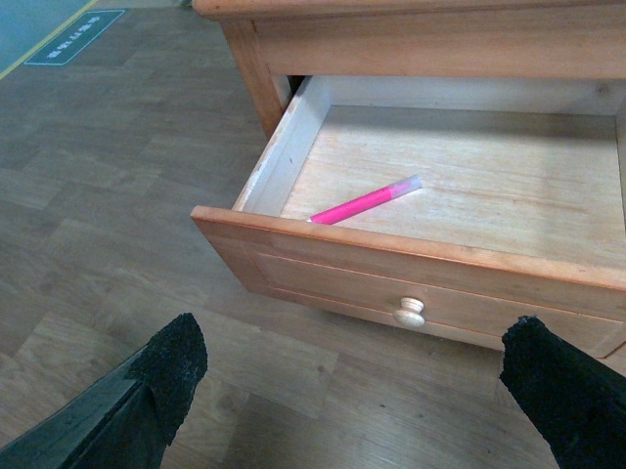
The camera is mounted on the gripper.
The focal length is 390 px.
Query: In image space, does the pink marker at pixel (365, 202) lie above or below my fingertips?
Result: above
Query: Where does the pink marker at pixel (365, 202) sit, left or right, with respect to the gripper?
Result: right
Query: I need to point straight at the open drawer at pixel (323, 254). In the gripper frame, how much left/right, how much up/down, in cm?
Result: 0.1 left, then 9.3 down
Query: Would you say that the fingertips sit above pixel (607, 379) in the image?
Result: yes
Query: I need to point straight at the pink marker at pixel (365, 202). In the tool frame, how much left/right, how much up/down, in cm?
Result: 4.7 right, then 10.8 down
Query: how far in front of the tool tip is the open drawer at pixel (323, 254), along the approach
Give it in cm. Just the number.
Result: 18.2
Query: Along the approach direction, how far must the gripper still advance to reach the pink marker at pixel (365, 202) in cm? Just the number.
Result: 31.1
